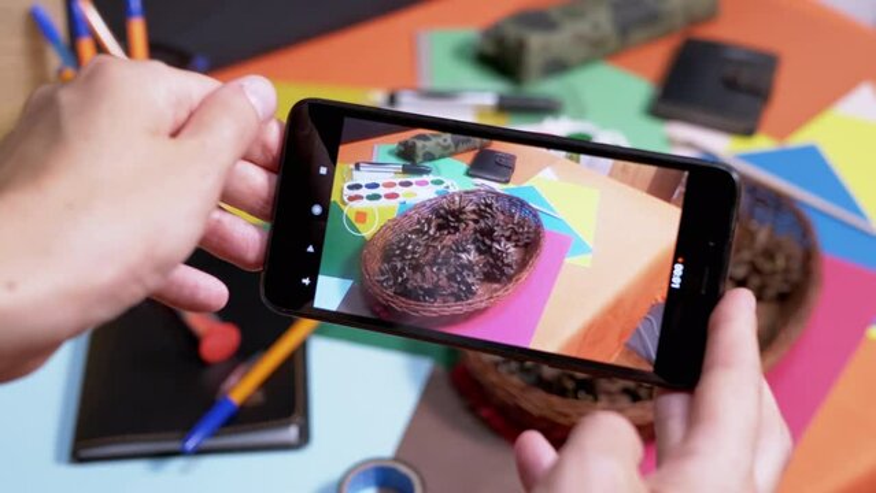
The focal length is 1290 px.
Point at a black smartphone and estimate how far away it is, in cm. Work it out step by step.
Position in the image: (501, 240)
Edges: (274, 203), (723, 277)
Size in the image = sqrt((723 - 274)**2 + (277 - 203)**2) = 455 px
Actual size ~ 16.3 cm
Depth = focal length * actual size / size in the image = 1290 * 16.3 / 455 = 46.2 cm
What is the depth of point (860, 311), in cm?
54.6
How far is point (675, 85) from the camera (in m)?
0.642
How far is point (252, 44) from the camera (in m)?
0.650
